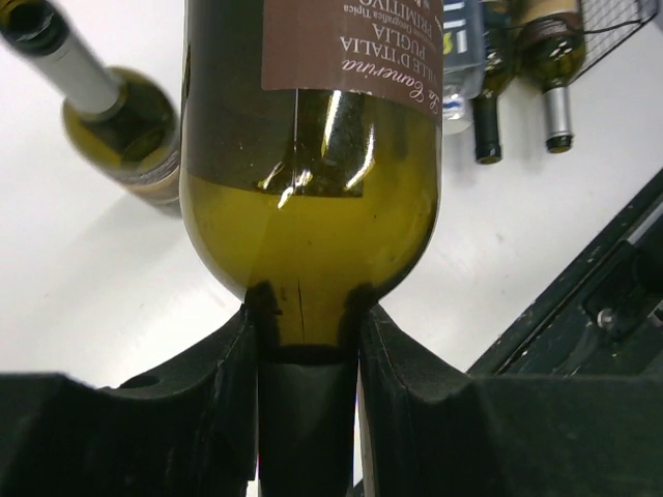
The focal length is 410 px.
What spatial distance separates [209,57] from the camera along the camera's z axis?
100 mm

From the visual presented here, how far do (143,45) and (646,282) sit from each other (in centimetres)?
67.3

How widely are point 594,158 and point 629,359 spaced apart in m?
0.261

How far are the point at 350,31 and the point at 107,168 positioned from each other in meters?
0.248

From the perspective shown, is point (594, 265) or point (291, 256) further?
point (594, 265)

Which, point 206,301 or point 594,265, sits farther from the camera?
point 594,265

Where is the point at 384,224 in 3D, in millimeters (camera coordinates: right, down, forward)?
(13, -7, 104)

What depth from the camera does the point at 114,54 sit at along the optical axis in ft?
1.524

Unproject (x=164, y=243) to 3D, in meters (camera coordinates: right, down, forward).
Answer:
(-0.189, -0.011, 0.450)

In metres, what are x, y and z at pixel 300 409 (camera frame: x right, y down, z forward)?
(-0.009, 0.042, 0.109)

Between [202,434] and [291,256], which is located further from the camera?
[291,256]

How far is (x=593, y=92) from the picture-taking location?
54.1 cm

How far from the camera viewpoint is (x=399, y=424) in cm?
6.6

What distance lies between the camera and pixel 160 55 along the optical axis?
0.471 meters

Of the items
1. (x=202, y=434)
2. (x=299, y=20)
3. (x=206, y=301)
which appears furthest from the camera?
(x=206, y=301)

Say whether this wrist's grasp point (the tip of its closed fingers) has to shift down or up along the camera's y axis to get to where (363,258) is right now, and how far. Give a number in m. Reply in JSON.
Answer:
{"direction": "up", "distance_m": 0.017}

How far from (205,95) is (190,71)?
0.012 m

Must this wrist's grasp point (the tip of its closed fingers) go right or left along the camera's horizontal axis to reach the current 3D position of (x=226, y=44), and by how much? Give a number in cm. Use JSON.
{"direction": "left", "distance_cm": 1.9}

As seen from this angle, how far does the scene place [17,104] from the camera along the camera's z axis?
17.54 inches

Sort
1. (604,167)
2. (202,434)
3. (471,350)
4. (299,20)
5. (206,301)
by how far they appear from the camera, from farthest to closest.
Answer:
(604,167) > (471,350) > (206,301) > (299,20) > (202,434)

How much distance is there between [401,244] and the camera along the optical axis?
0.110 metres

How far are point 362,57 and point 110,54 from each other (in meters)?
0.492

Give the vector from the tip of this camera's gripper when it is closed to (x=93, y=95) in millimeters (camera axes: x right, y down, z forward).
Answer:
(-128, -107, 75)

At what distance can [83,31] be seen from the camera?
0.463 metres

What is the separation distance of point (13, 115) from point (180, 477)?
0.539m

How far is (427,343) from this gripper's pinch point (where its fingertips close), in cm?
35.9

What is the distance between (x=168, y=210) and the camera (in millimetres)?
452
